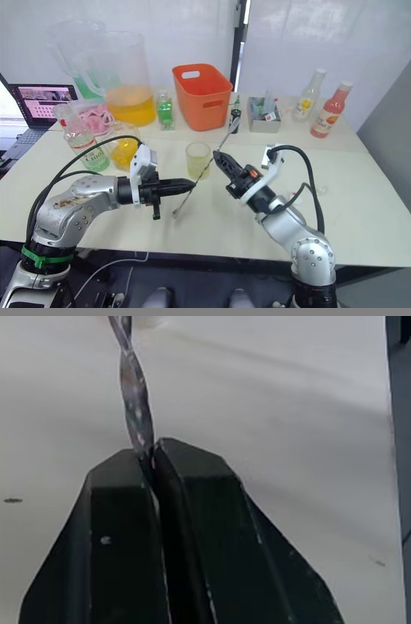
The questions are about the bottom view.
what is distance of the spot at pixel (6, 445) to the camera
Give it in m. 0.27 metres.
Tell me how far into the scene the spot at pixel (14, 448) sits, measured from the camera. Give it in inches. 11 inches.
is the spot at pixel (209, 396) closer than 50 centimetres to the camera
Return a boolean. True
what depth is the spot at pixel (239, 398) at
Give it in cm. 34 centimetres.
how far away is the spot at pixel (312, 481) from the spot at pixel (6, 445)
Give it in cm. 15 centimetres.
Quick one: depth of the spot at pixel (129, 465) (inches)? 3 inches.
